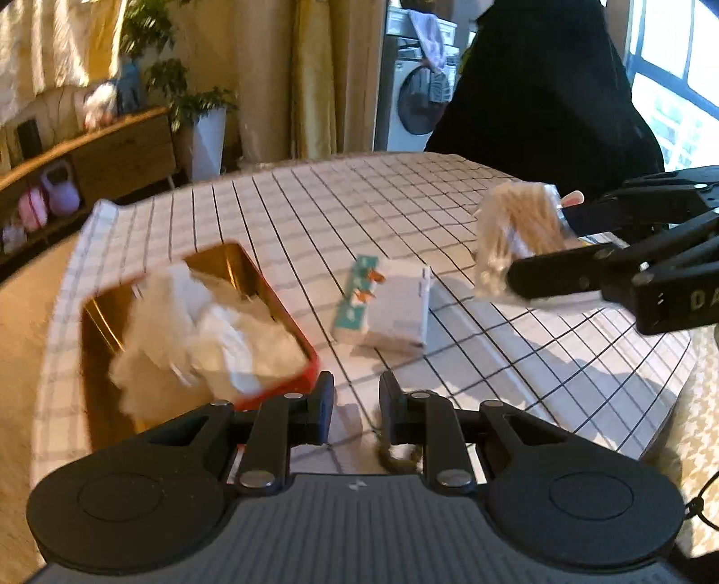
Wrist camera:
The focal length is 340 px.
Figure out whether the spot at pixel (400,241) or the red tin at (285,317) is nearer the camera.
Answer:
The red tin at (285,317).
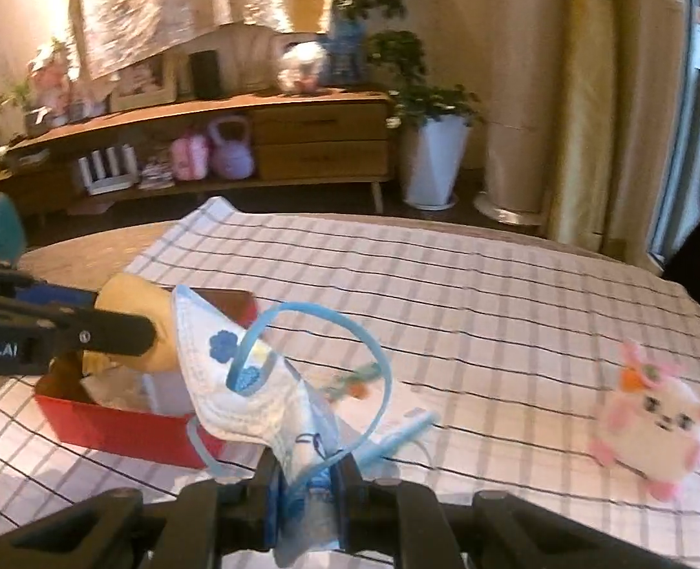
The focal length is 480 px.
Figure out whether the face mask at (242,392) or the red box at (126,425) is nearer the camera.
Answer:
The face mask.
